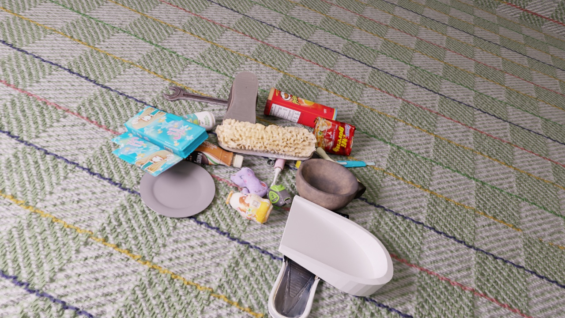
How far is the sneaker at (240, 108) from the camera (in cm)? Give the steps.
Opposite edges: (242, 71), (238, 152)
Real size across the line of sight ≈ 23.6 cm
Size in pixels = √((242 - 238)² + (152 - 71)²) = 81 px
Focal length ≈ 410 px
Distance = focal length · real size / size in pixels = 410 · 23.6 / 81 = 119.5 cm
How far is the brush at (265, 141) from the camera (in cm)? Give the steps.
Opposite edges: (215, 132), (315, 144)
Real size across the line of sight ≈ 27.0 cm
Size in pixels = √((315 - 215)² + (144 - 132)²) = 101 px
Distance = focal length · real size / size in pixels = 410 · 27.0 / 101 = 109.6 cm
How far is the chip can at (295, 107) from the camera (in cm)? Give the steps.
Opposite edges: (267, 97), (334, 119)
Real size across the line of sight ≈ 21.9 cm
Size in pixels = √((334 - 267)² + (119 - 97)²) = 71 px
Distance = focal length · real size / size in pixels = 410 · 21.9 / 71 = 126.5 cm
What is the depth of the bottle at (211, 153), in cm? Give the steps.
Opposite edges: (186, 158), (242, 166)
Real size across the line of sight ≈ 14.8 cm
Size in pixels = √((242 - 186)² + (166 - 158)²) = 57 px
Distance = focal length · real size / size in pixels = 410 · 14.8 / 57 = 106.5 cm
